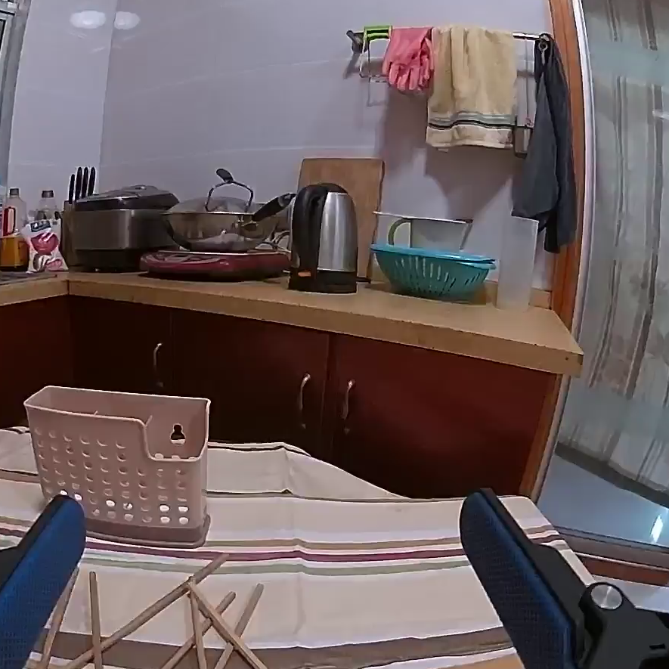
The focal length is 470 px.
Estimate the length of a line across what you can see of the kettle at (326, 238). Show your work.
Actual span ~ 14.2 cm
Edge pixels: (291, 237), (357, 239)
Apparent span = sqrt((357 - 291)**2 + (239 - 237)**2) = 66 px
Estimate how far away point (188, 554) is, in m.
0.45
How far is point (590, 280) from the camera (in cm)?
116.1
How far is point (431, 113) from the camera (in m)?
1.04
